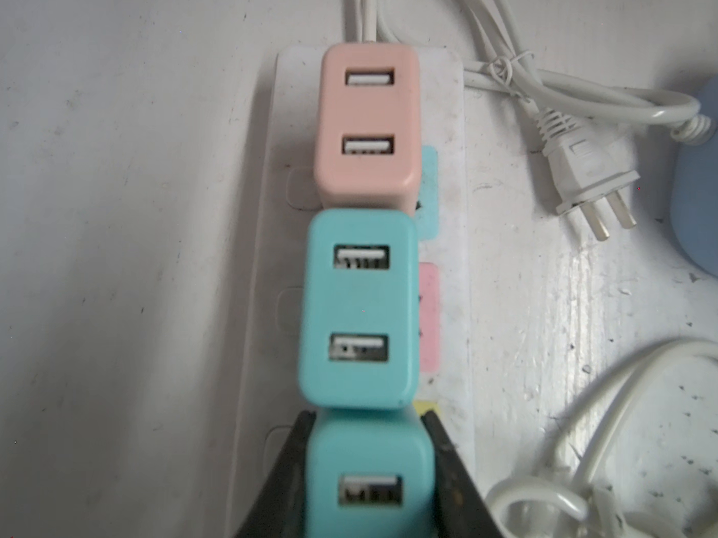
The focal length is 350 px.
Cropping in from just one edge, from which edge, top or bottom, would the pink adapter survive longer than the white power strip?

bottom

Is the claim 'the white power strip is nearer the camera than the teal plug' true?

no

